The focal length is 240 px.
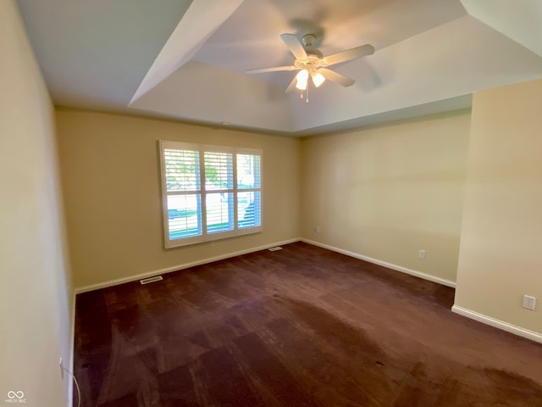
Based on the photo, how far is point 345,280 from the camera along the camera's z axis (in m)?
3.48

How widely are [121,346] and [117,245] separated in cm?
156

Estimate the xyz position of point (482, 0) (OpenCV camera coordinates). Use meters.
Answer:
(1.29, -1.24, 1.49)

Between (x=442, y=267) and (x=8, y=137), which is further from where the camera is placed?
(x=442, y=267)

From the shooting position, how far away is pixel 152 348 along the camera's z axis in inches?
84.0

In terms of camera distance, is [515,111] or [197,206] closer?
[515,111]

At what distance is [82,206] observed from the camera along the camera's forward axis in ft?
10.1

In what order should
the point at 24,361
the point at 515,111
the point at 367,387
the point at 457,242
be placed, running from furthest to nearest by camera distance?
the point at 457,242 > the point at 515,111 > the point at 367,387 > the point at 24,361

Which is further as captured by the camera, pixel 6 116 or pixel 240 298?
pixel 240 298

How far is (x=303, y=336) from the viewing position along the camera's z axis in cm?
229

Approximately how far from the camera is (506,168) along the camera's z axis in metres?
2.29

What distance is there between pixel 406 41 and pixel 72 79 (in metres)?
3.12

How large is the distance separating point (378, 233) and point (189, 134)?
3.42 m

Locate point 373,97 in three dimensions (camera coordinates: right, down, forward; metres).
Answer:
(1.29, -1.32, 3.06)

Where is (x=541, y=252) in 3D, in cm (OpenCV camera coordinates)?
(240, 43, 217)

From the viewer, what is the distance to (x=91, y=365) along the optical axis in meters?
1.94

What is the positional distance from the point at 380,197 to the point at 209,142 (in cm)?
292

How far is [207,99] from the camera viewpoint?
10.8 feet

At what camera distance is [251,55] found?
2.78m

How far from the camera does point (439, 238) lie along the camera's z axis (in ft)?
11.0

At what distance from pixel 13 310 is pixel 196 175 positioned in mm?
3189

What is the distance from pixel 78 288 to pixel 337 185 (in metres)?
4.23

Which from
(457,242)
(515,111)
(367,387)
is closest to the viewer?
(367,387)
